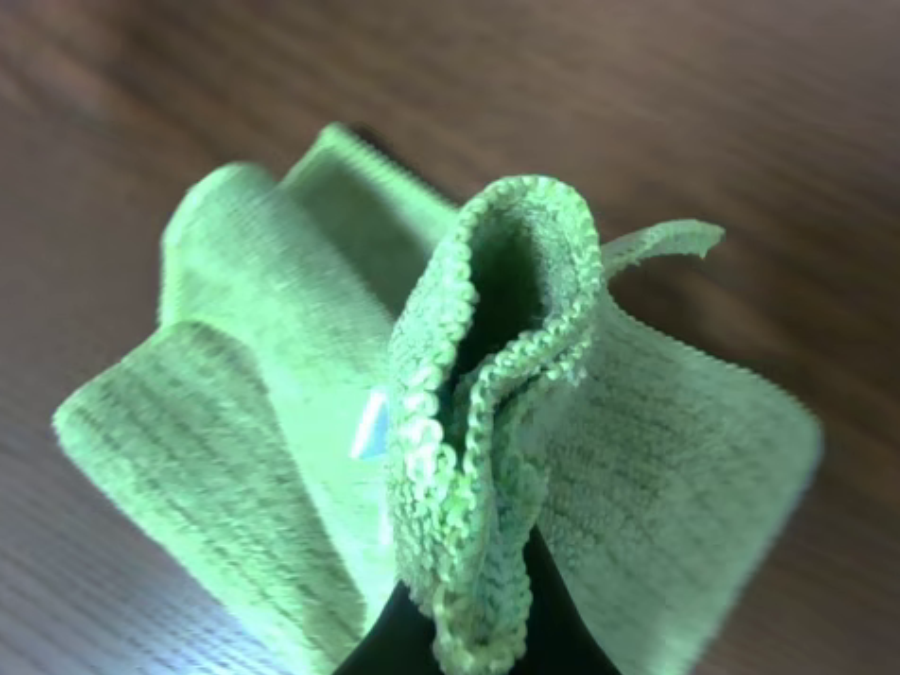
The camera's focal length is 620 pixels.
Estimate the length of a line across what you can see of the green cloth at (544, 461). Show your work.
Actual size ≈ 19.0 cm
Edge pixels: (141, 344), (778, 530)
Size in pixels = √((778 − 141)² + (530 − 344)²) = 664 px
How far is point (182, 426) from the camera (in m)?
0.17
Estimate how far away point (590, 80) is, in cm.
20.4
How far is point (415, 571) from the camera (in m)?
0.07
